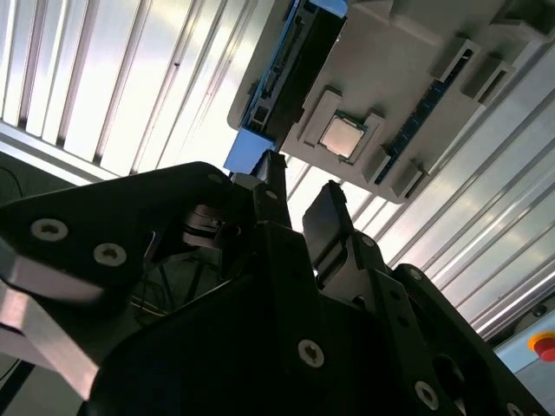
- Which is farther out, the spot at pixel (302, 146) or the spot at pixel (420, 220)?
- The spot at pixel (420, 220)
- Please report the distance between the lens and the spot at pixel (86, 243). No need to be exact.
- Approximately 7 cm
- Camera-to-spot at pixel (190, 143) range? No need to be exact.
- Approximately 36 cm
